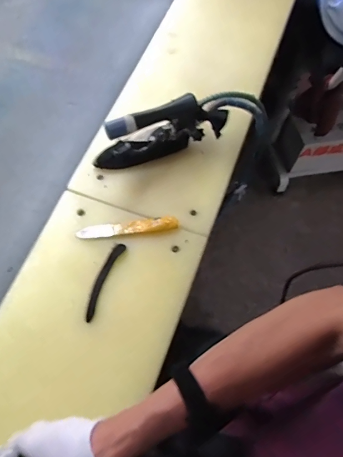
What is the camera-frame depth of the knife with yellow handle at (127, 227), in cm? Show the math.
Edge pixels: (75, 234), (178, 222)
Actual size across the view ~ 17.7 cm
Size in pixels = sqrt((178 - 75)**2 + (234 - 222)**2) = 104 px
Focal length ~ 390 px
Depth = focal length * actual size / size in pixels = 390 * 17.7 / 104 = 66.4 cm
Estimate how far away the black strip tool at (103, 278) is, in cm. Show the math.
Edge pixels: (121, 243), (85, 320)
Actual size across the view ~ 13.8 cm
Size in pixels = sqrt((121 - 85)**2 + (320 - 243)**2) = 85 px
Depth = focal length * actual size / size in pixels = 390 * 13.8 / 85 = 63.3 cm
